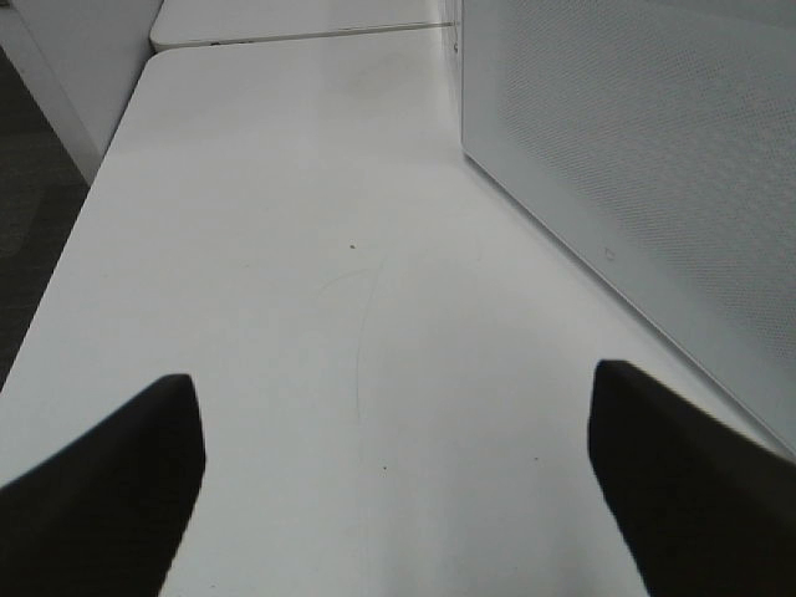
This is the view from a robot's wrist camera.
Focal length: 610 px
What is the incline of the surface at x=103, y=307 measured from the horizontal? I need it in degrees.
0°
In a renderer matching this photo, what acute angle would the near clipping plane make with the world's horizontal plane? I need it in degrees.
38°
